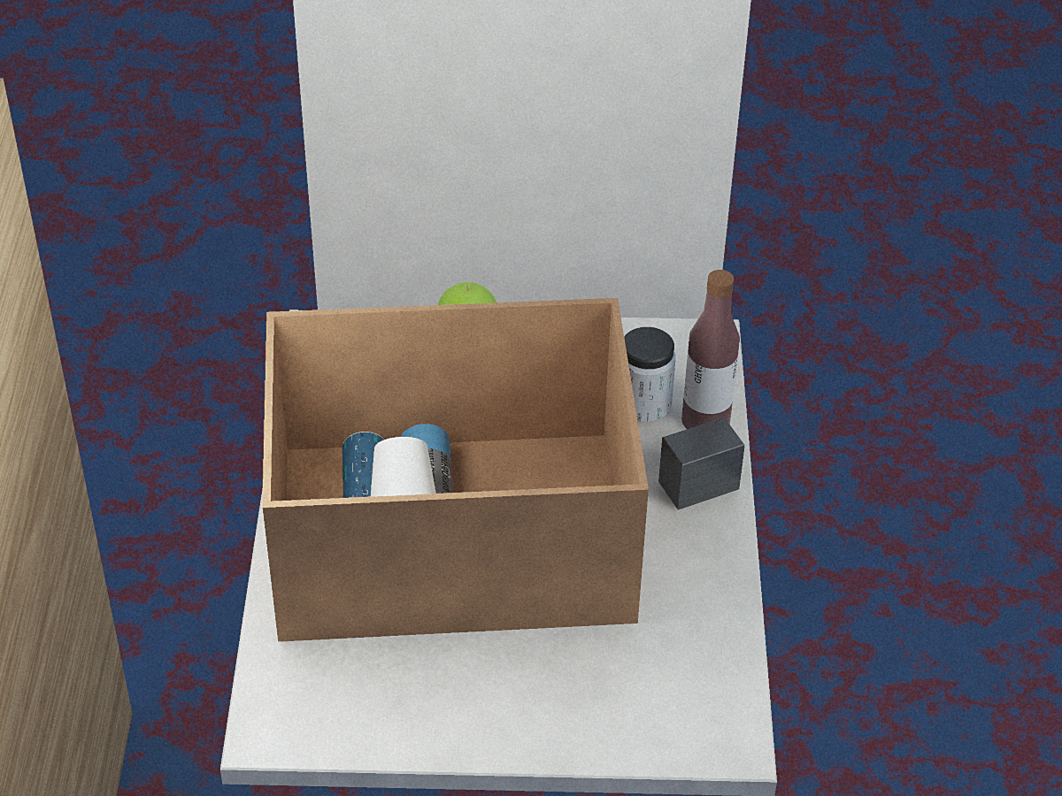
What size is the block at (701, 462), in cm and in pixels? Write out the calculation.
True span ≈ 10.8 cm
Edge pixels: (658, 477), (744, 449)
Apparent span = √((744 − 658)² + (477 − 449)²) = 90 px
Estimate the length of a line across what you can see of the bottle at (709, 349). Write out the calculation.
True span ≈ 5.8 cm
Edge pixels: (688, 347), (737, 352)
Apparent span = √((737 − 688)² + (352 − 347)²) = 49 px
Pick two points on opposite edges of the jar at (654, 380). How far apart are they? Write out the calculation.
True span ≈ 11.5 cm
Edge pixels: (646, 326), (661, 417)
Apparent span = √((661 − 646)² + (417 − 326)²) = 92 px
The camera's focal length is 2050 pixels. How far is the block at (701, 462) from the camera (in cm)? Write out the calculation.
Depth = focal length × true span / apparent span = 2050 × 10.8 / 90 = 246.0 cm
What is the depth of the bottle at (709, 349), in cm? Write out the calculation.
Depth = focal length × true span / apparent span = 2050 × 5.8 / 49 = 242.7 cm
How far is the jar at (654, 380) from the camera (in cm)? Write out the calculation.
Depth = focal length × true span / apparent span = 2050 × 11.5 / 92 = 256.2 cm
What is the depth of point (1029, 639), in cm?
341.9
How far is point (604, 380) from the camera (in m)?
2.425
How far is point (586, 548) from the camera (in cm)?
219.0
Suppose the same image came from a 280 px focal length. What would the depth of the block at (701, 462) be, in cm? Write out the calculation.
Depth = focal length × true span / apparent span = 280 × 10.8 / 90 = 33.6 cm
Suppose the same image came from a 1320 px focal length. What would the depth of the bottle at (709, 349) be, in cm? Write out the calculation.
Depth = focal length × true span / apparent span = 1320 × 5.8 / 49 = 156.2 cm
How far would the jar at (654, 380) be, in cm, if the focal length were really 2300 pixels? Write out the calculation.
Depth = focal length × true span / apparent span = 2300 × 11.5 / 92 = 287.5 cm
